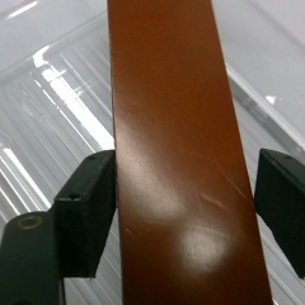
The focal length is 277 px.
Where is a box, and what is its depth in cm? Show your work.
Position in the image: (174, 120)
Edges: (116, 156), (241, 149)
Size in the image = sqrt((241 - 116)^2 + (156 - 149)^2) = 125 px
Physical size: about 4.1 cm
Depth = focal length * physical size / size in the image = 277 * 4.1 / 125 = 9.1 cm
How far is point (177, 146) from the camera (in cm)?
9.1
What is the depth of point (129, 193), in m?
0.085
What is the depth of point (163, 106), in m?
0.097
